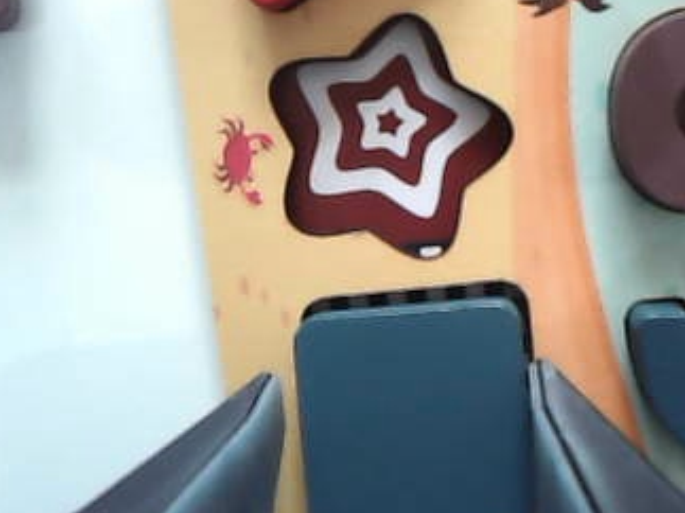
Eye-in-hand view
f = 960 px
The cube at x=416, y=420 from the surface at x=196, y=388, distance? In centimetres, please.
3.7 centimetres
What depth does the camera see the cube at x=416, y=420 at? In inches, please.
5.5 inches
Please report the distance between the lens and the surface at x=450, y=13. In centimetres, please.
13.7 centimetres
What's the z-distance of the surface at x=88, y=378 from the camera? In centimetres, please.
15.7 centimetres
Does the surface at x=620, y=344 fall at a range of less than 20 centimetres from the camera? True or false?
true
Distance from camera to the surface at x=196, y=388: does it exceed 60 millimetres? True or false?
true
